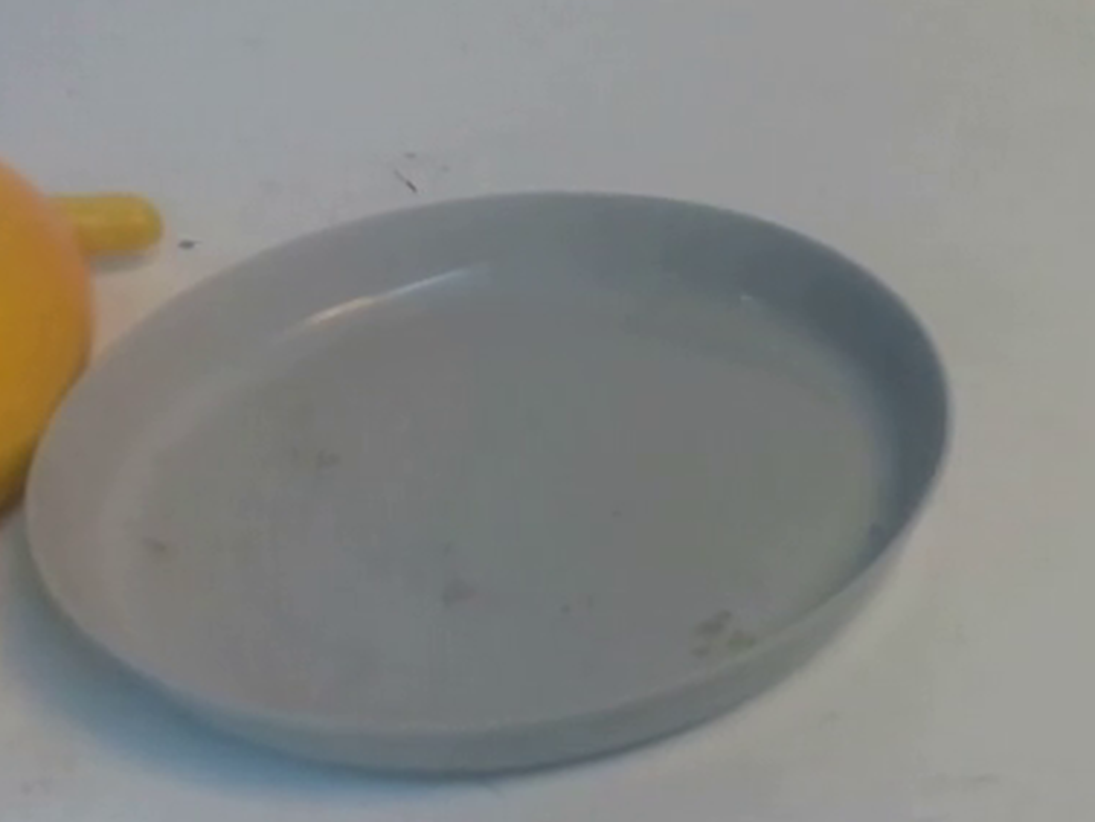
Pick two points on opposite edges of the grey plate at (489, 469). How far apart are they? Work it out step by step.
Actual size ≈ 18.1 cm
Edges: (36, 571), (947, 400)
Size in the image = √((947 − 36)² + (571 − 400)²) = 927 px
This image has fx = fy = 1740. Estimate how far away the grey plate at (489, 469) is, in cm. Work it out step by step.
Depth = focal length × actual size ÷ size in the image = 1740 × 18.1 ÷ 927 = 34.0 cm
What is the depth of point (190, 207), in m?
0.460
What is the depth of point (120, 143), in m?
0.486
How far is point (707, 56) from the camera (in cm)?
51.7
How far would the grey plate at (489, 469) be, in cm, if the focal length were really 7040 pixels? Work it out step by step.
Depth = focal length × actual size ÷ size in the image = 7040 × 18.1 ÷ 927 = 137.5 cm
